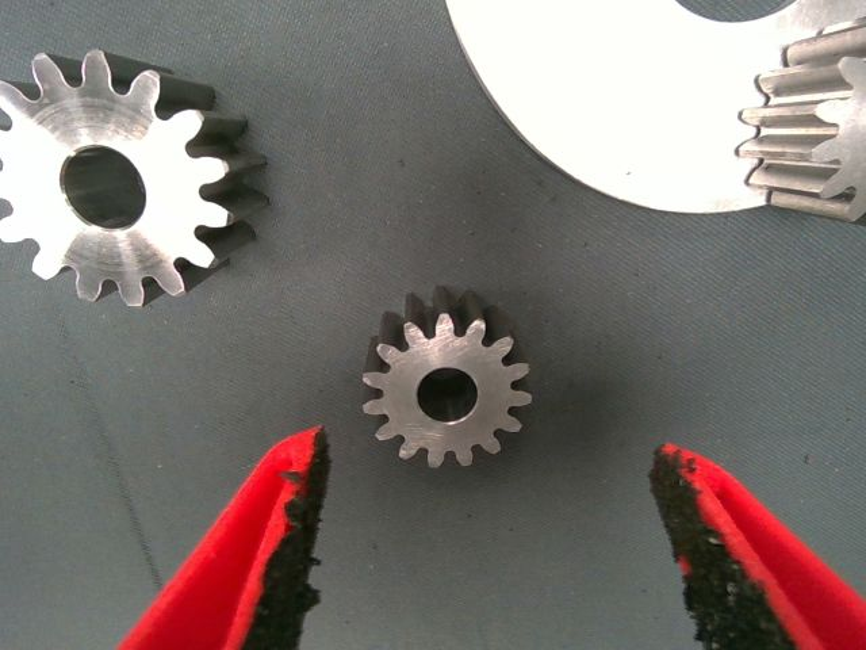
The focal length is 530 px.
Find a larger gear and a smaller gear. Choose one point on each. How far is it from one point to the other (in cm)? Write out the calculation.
Larger gear: pixel (108, 183), depth ≈ 11.4 cm
Smaller gear: pixel (447, 393), depth ≈ 14.2 cm
Gap across the image ≈ 8.8 cm
Depth gap = 14.2 − 11.4 = 2.8 cm
Distance = √(gap across the image² + depth gap²) = √(8.8² + 2.8²) = 9.2 cm
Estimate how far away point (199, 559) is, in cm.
6.6
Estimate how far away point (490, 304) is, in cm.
15.1
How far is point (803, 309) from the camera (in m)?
0.157
